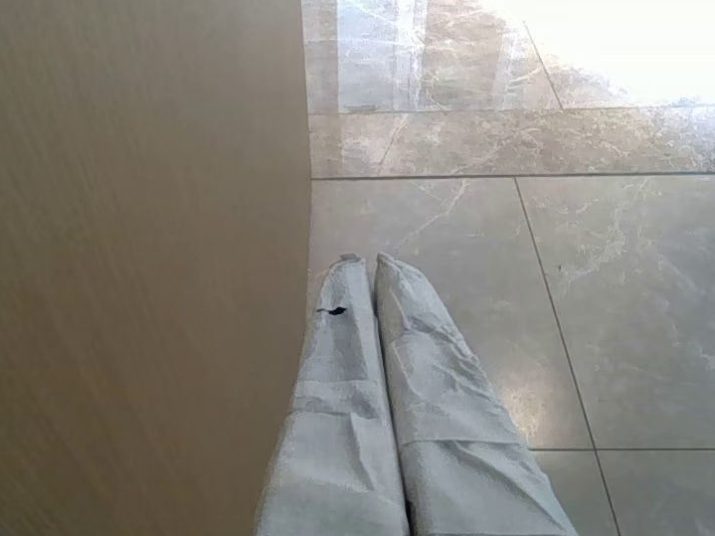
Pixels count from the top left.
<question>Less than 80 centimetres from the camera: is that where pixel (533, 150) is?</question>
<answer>No.</answer>
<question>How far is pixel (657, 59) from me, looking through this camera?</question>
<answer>167.1 centimetres.</answer>
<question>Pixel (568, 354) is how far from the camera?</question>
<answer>99.2 centimetres.</answer>
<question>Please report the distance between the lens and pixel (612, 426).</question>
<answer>89.9 centimetres.</answer>
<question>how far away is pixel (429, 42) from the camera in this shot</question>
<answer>174.8 centimetres.</answer>
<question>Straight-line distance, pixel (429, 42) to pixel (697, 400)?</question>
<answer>116.4 centimetres.</answer>
